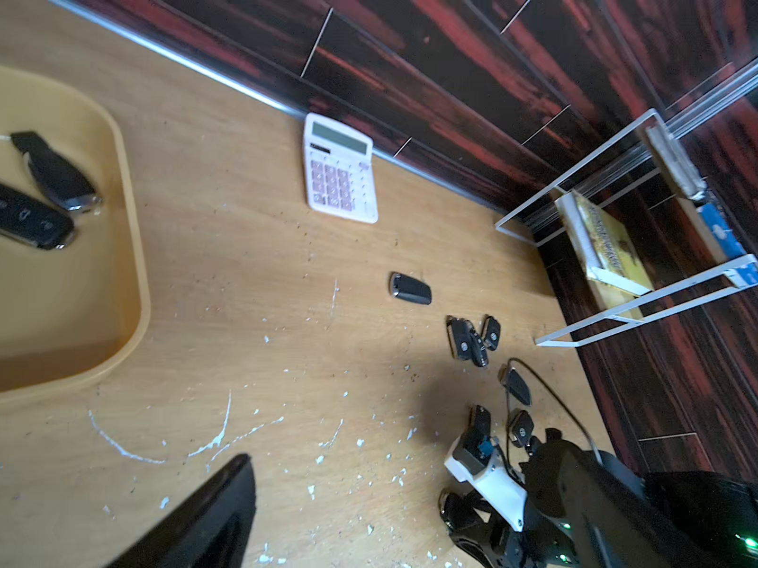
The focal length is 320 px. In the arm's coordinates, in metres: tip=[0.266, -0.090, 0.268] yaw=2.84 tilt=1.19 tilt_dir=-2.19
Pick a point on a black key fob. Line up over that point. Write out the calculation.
Black key fob: pixel (63, 184)
Where the gripper would land: (213, 505)
Offset right in the picture ≈ -0.192 m
Offset up in the picture ≈ 0.218 m
Picture right, in the arm's axes = (cos(yaw), sin(yaw)) = (cos(2.84), sin(2.84)) = (-0.955, 0.297)
Picture up, in the arm's axes = (-sin(yaw), cos(yaw)) = (-0.297, -0.955)
Move = offset right × picture right + offset up × picture up = -0.192 × (-0.955, 0.297) + 0.218 × (-0.297, -0.955) = (0.119, -0.265) m
Goal = tip + move = (0.266, -0.090) + (0.119, -0.265) = (0.385, -0.355) m
Length of the move = √(0.119² + (-0.265)²) = 0.290 m
Lined up to begin with (within 0.02 m)? 0.290 ≥ 0.02, so no
